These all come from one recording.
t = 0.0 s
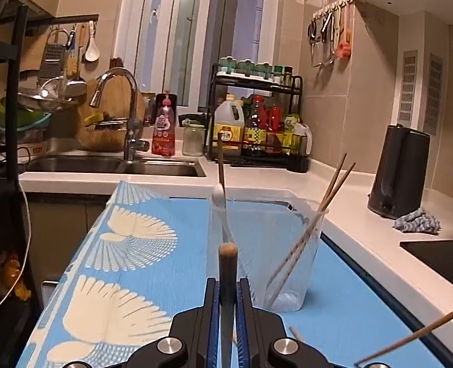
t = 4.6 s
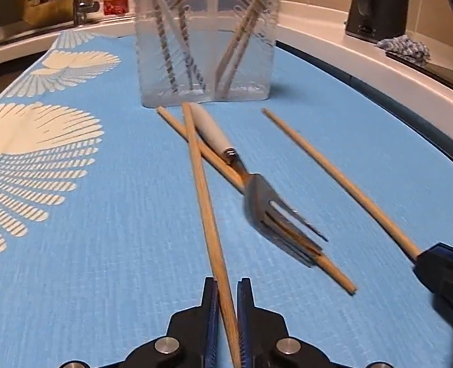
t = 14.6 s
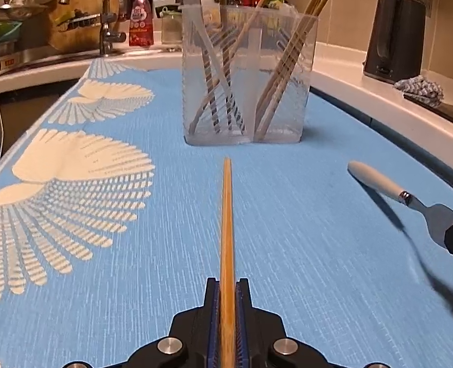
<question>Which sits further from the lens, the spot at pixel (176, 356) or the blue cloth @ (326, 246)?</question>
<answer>The blue cloth @ (326, 246).</answer>
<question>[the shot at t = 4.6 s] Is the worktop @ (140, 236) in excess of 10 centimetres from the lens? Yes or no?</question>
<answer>Yes.</answer>
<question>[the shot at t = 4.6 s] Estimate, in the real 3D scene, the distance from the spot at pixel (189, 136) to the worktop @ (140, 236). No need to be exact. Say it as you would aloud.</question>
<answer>Eleven centimetres.</answer>
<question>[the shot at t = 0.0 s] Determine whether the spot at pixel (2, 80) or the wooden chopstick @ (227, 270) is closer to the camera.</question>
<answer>The wooden chopstick @ (227, 270).</answer>
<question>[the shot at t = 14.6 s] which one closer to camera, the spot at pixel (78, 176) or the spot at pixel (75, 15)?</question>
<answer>The spot at pixel (78, 176).</answer>
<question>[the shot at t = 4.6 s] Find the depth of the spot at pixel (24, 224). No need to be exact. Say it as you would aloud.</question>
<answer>Fifteen centimetres.</answer>
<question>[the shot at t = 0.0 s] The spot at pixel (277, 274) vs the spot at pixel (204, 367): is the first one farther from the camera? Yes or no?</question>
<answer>Yes.</answer>
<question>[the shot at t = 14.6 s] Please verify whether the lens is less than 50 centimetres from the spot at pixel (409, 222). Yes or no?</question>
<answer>Yes.</answer>
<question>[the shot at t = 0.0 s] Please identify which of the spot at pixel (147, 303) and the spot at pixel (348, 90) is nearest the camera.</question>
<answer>The spot at pixel (147, 303).</answer>
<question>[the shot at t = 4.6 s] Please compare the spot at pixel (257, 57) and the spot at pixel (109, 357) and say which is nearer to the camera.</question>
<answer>The spot at pixel (109, 357).</answer>
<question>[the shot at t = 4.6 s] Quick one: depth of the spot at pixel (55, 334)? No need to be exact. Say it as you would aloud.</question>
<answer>Ten centimetres.</answer>
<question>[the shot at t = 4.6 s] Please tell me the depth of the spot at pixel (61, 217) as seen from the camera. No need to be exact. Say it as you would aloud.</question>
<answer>Sixteen centimetres.</answer>
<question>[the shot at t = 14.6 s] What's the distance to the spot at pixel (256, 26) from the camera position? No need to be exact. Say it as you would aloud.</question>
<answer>Twenty-eight centimetres.</answer>
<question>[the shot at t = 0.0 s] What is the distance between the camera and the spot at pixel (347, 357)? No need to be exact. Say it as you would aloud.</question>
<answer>Thirty centimetres.</answer>
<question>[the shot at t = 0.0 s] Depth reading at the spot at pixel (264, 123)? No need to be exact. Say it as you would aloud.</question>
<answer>One hundred twenty-six centimetres.</answer>
